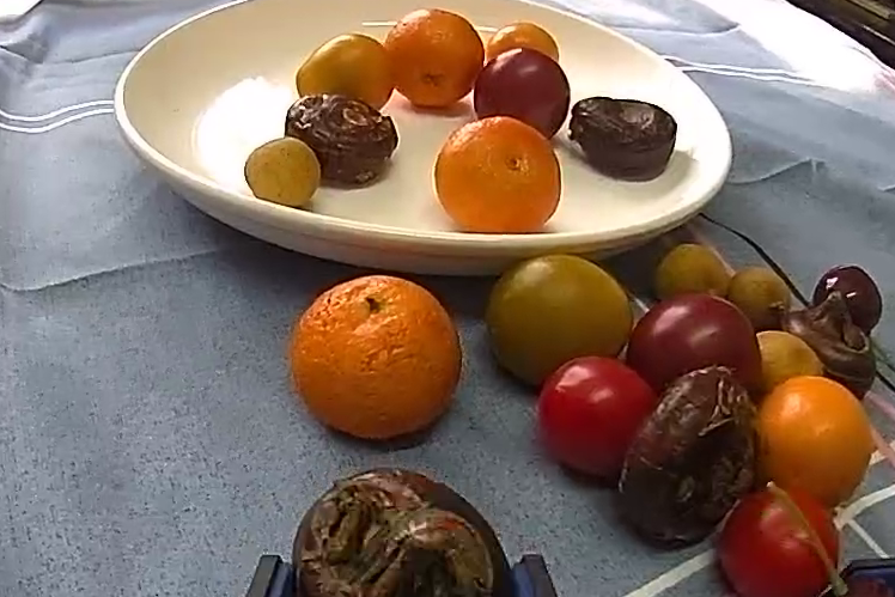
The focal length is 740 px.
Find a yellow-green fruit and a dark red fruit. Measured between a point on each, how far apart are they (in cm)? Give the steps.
Yellow-green fruit: at (556, 310), depth: about 19.4 cm
Dark red fruit: at (689, 331), depth: about 18.6 cm
Gap across the image: about 3.6 cm
Depth gap = 19.4 - 18.6 = 0.8 cm
Distance = sqrt(gap across the image^2 + depth gap^2) = sqrt(3.6^2 + 0.8^2) = 3.7 cm
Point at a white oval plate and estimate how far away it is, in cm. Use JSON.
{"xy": [211, 89], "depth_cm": 31.0}
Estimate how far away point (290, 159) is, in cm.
24.2
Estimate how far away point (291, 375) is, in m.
0.209
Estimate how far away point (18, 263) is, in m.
0.231
